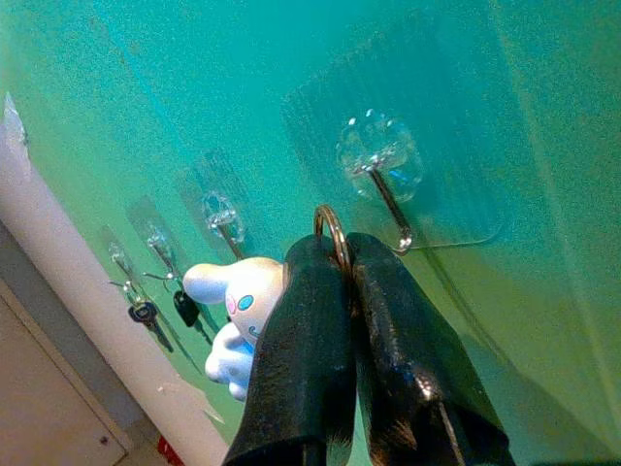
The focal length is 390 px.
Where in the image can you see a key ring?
[332, 230]

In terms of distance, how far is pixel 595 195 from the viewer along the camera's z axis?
79 millimetres

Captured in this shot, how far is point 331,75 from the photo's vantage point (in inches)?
4.04

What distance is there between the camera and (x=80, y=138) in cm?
26.7

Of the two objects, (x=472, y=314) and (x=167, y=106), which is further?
(x=167, y=106)

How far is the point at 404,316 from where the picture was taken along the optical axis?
6.6 cm

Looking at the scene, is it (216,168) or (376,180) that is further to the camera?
(216,168)

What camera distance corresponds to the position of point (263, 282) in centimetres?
11.3

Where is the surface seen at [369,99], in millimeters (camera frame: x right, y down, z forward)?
(15, -33, 99)

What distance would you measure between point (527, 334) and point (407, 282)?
0.177 ft

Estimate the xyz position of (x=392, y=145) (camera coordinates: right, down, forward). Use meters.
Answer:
(0.021, -0.021, 0.101)

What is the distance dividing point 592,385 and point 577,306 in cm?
2.7

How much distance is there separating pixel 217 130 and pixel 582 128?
0.379ft

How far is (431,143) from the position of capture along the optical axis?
3.72 inches

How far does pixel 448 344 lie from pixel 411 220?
0.05 meters

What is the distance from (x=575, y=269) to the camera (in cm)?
8.9

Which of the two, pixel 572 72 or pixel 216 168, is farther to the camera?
pixel 216 168

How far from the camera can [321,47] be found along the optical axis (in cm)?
10.1
